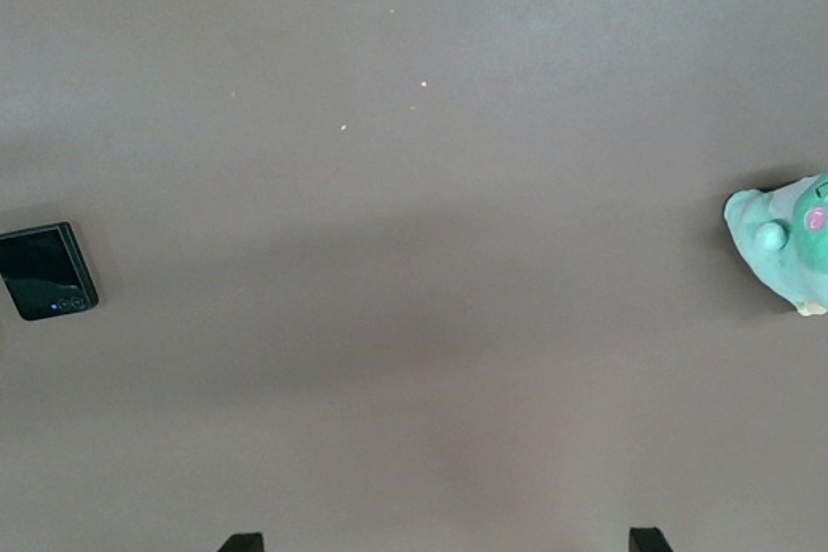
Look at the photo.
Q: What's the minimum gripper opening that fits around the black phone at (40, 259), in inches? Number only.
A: 3.0
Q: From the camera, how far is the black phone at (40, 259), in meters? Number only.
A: 0.564
